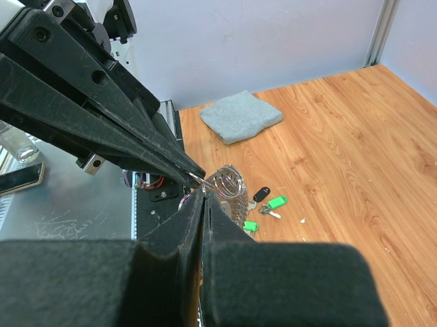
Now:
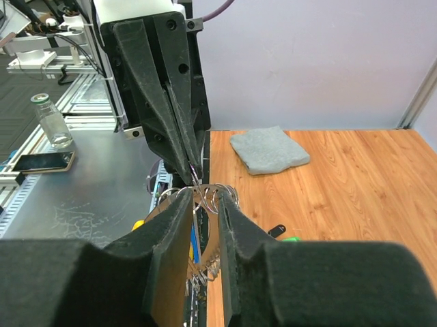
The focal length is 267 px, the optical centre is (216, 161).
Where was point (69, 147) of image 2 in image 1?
[37, 159]
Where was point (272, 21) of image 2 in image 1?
out of view
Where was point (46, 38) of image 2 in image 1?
out of view
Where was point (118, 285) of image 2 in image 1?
on the gripper
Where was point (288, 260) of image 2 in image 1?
on the gripper
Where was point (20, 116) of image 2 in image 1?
out of view
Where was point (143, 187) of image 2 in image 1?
[121, 181]
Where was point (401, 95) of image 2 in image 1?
[362, 31]
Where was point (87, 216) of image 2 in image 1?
[70, 224]
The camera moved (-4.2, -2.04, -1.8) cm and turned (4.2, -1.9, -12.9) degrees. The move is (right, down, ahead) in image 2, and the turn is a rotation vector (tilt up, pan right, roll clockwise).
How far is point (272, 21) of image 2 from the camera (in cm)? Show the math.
Match in image 1: out of view, so can't triangulate
Estimated depth ≈ 72.7 cm
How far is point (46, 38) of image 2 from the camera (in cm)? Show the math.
Match in image 1: out of view, so can't triangulate
Estimated depth ≈ 70.7 cm
